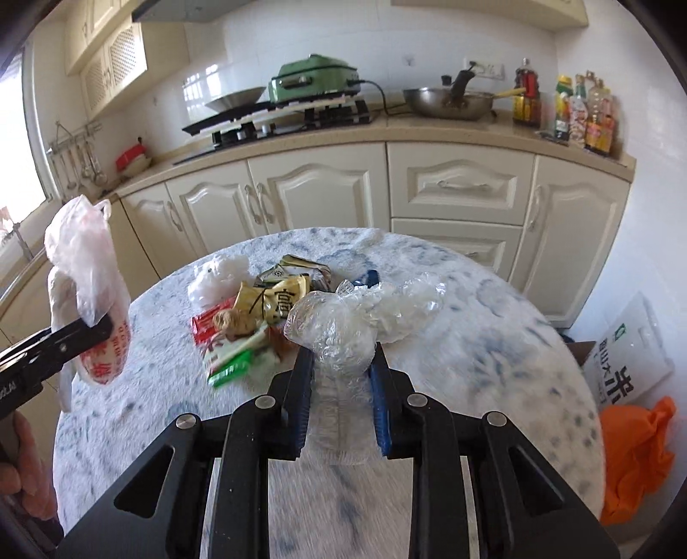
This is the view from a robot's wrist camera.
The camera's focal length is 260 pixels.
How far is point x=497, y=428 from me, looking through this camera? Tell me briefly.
Maybe 0.056 m.
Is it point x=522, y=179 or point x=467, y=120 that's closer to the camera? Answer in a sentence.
Point x=522, y=179 is nearer the lens.
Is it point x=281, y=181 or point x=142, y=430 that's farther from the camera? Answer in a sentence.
Point x=281, y=181 is further.
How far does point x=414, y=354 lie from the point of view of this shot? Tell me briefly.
0.195 m from the camera.
